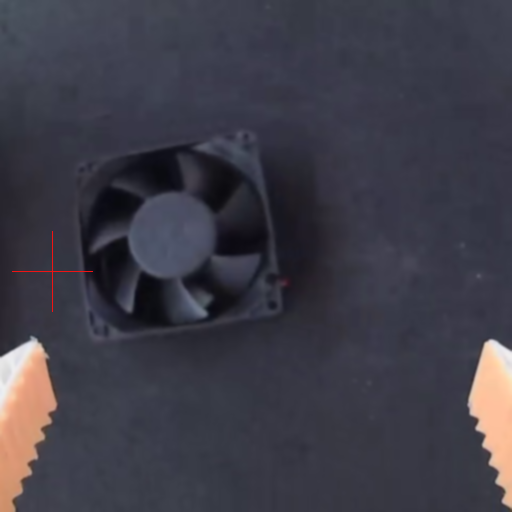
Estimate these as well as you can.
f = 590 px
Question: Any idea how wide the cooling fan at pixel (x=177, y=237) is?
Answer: 9.2 cm

